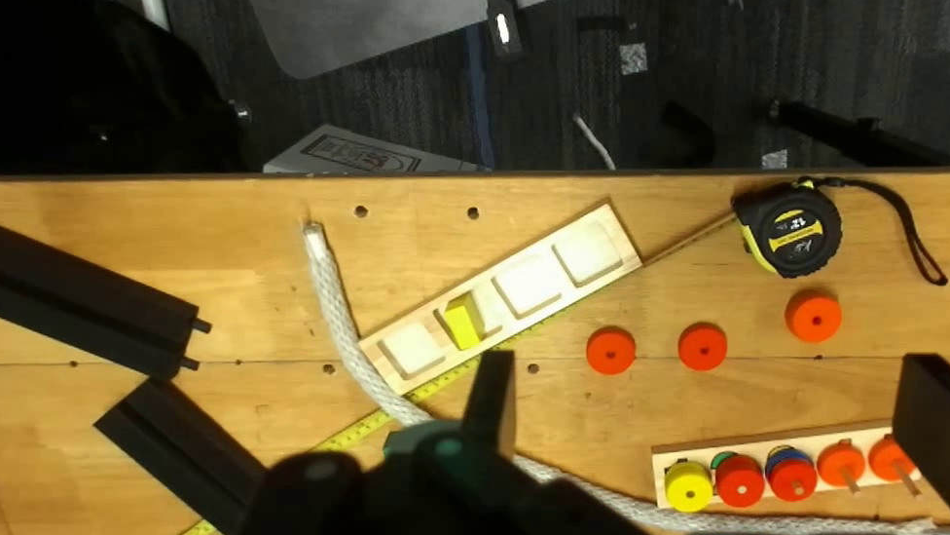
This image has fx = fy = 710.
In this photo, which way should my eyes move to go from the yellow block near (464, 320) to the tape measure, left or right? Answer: right
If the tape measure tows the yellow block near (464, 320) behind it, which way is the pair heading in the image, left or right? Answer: right
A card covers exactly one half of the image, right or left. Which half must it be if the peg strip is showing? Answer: left
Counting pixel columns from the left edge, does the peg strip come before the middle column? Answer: no
